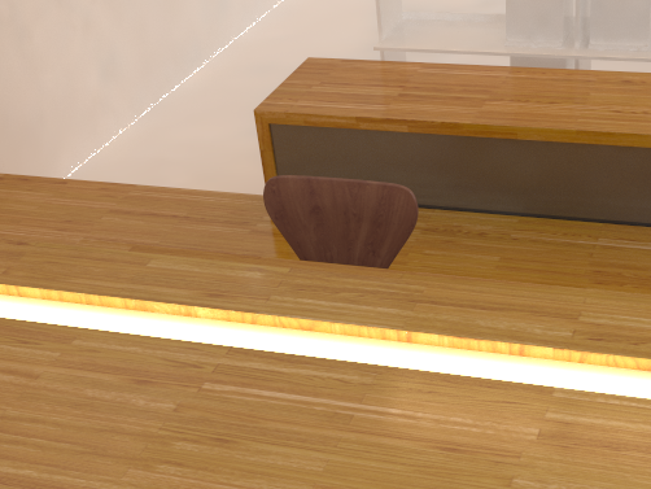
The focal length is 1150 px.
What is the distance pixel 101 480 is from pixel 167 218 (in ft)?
8.96

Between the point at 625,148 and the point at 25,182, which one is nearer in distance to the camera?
the point at 625,148

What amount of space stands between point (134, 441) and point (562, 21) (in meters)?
3.67

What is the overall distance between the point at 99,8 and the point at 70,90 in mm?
433

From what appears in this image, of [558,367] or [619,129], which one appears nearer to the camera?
[558,367]

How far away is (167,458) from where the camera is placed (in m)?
1.53

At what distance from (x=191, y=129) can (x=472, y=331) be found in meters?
4.05

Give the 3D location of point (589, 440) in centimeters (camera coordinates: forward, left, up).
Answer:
(146, -34, -25)

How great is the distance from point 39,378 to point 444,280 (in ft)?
3.25

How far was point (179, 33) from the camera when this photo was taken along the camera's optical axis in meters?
6.11

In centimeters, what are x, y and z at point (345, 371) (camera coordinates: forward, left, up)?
(166, -3, -18)

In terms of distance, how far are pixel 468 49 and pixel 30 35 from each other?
183 cm

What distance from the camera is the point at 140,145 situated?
5501mm

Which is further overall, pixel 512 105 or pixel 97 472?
pixel 512 105

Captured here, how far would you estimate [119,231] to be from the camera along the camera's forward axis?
163 inches

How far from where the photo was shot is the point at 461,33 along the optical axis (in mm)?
5101

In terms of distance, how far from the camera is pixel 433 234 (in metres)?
3.88

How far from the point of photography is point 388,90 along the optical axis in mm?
4152

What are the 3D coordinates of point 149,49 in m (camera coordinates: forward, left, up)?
(5.85, 0.86, 0.96)

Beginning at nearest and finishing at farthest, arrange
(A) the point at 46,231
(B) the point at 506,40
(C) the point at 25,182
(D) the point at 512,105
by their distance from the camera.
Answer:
(D) the point at 512,105
(A) the point at 46,231
(C) the point at 25,182
(B) the point at 506,40

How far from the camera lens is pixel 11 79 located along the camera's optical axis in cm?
487

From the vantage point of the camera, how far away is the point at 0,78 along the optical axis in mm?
4805

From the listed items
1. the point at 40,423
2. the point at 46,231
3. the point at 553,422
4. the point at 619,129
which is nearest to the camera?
the point at 553,422
